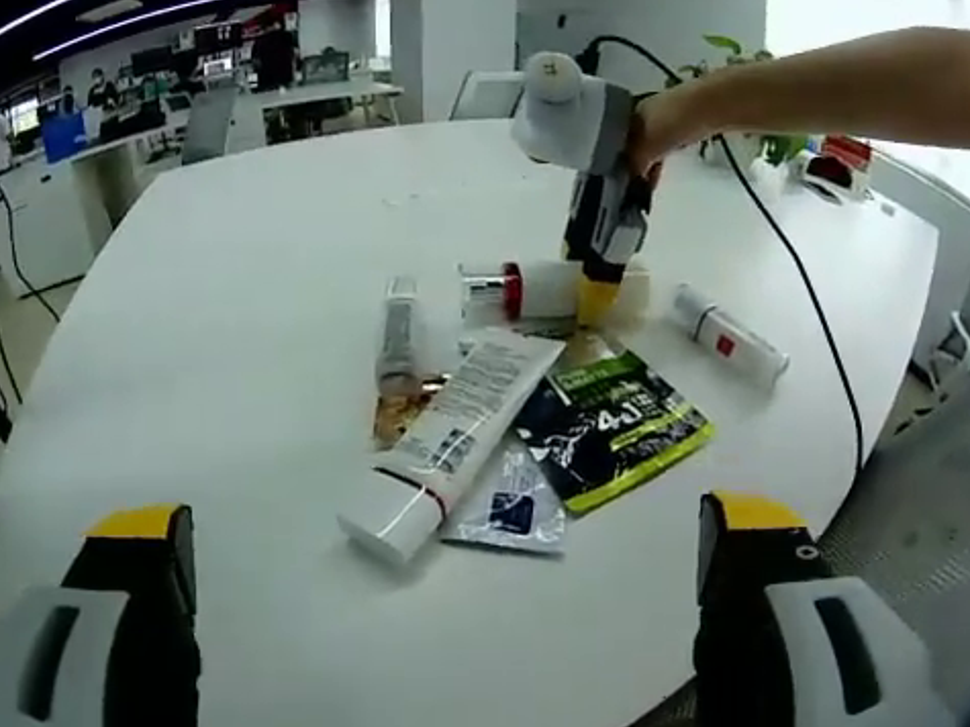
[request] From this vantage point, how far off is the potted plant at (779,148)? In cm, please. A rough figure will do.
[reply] 77 centimeters
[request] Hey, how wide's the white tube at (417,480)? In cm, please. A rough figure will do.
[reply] 4 centimeters
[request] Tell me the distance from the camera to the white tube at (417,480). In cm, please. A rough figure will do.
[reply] 19 centimeters
